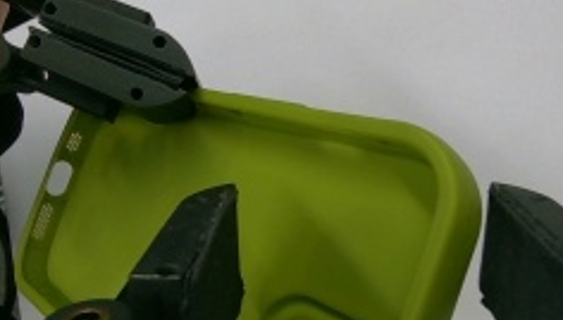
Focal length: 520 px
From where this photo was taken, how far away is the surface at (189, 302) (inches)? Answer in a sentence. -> Relative to the camera, the surface at (189, 302) sits at a depth of 2.7 in.
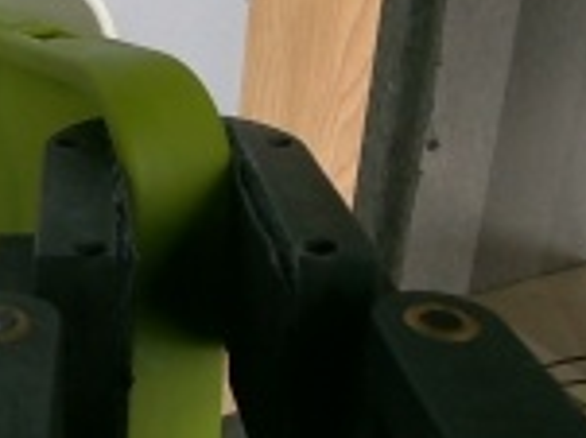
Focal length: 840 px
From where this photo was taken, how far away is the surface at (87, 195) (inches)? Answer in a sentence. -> Relative to the camera, the surface at (87, 195) sits at a depth of 3.4 in.
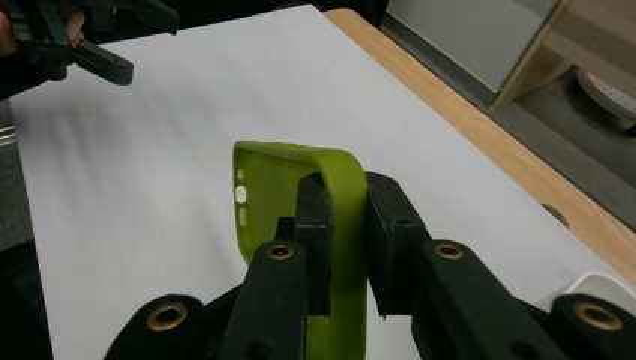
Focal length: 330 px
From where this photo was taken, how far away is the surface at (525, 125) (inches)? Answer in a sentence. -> Relative to the camera, the surface at (525, 125) sits at a depth of 56.2 in.
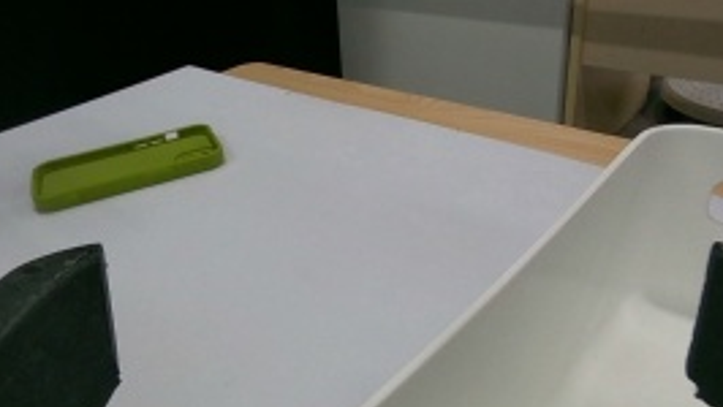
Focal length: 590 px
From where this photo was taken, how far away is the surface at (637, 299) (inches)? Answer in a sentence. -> Relative to the camera, the surface at (637, 299) sits at a depth of 11.4 in.
